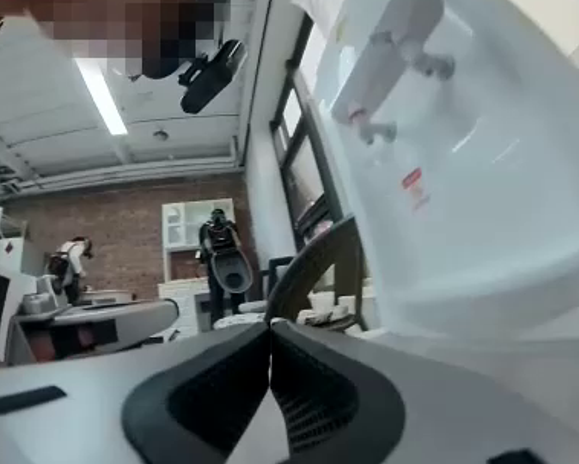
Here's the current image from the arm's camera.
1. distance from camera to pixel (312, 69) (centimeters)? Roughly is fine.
Looks like 173 centimeters.
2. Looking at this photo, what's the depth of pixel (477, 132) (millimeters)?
Maybe 169 millimeters.
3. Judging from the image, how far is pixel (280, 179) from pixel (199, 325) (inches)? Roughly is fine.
79 inches
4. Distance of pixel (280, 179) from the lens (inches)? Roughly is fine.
It's roughly 102 inches from the lens.
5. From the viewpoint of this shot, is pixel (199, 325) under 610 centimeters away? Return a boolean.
true
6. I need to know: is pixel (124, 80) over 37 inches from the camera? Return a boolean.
true
